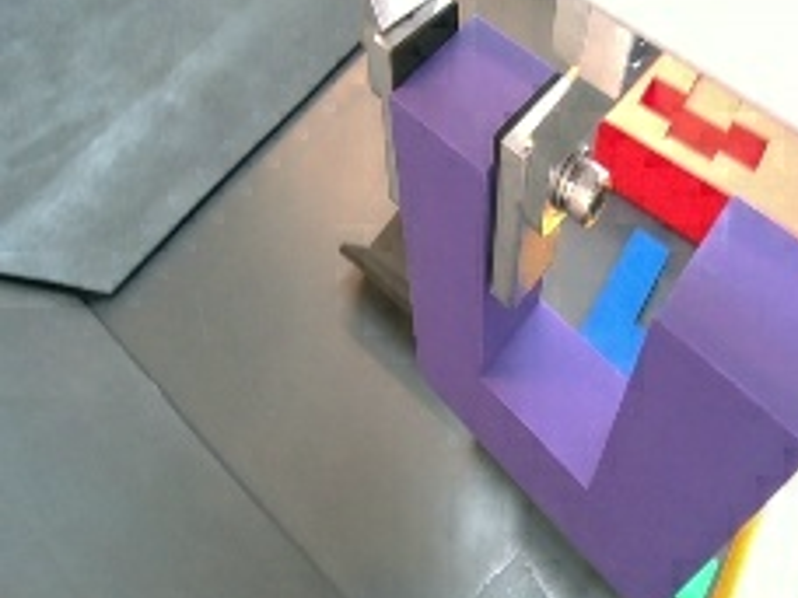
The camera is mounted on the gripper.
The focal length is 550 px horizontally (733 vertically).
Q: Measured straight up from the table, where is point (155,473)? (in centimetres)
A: It's 4.2 centimeters up.
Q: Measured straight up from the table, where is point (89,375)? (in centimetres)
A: It's 3.7 centimeters up.
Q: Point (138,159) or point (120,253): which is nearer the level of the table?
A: Point (120,253) is lower.
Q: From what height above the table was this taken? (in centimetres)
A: The camera is at 37.7 centimeters.
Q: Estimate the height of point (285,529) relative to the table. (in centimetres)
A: Its height is 0.0 centimeters.
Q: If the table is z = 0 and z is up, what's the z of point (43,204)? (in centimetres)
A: It's 5.5 centimeters up.
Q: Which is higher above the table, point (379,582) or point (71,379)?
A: It's point (71,379).
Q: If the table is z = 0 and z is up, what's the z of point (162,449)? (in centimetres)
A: It's 3.2 centimeters up.
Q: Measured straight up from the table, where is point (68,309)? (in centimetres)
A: It's 2.1 centimeters up.
